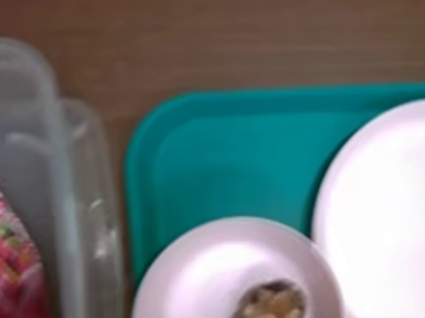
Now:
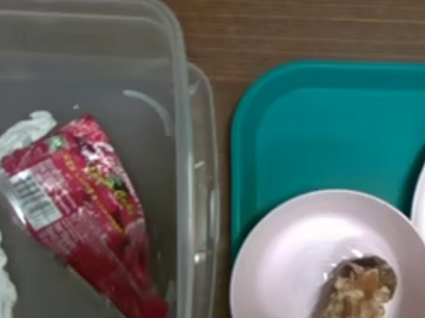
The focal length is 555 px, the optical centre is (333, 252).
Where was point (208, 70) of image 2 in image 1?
[98, 108]
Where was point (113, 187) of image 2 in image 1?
[5, 234]
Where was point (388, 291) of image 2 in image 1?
[300, 313]
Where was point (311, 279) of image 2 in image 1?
[221, 309]
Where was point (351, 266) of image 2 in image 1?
[259, 291]
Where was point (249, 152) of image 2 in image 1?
[146, 187]
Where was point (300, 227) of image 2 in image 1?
[203, 258]
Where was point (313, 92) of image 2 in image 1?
[208, 123]
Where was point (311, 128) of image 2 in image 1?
[209, 158]
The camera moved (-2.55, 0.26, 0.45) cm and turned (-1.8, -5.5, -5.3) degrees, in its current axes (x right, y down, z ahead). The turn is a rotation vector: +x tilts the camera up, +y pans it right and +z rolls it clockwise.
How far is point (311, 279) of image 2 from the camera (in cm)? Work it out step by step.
In image 1: (221, 309)
Lens distortion: small
Corrected for the turn = (221, 309) rotated by (1.8, 5.5, 5.3) degrees = (272, 283)
Shift in x = 272 - 311 = -39 px
Pixels from centre = 272 - 333 = -61 px
Depth = (focal length * move right - pixels from centre * move ahead) / shift = (555 * (-2.55) - (-61) * 0.45) / (-39) = (-1415.25 - (-27.45)) / (-39) = -1387.8 / (-39) = 35.6 cm
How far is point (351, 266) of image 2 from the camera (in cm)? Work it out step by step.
In image 1: (259, 291)
Lens distortion: small
Corrected for the turn = (259, 291) rotated by (1.8, 5.5, 5.3) degrees = (310, 269)
Shift in x = 310 - 351 = -41 px
Pixels from centre = 310 - 333 = -23 px
Depth = (focal length * move right - pixels from centre * move ahead) / shift = (555 * (-2.55) - (-23) * 0.45) / (-41) = (-1415.25 - (-10.35)) / (-41) = -1404.9 / (-41) = 34.3 cm
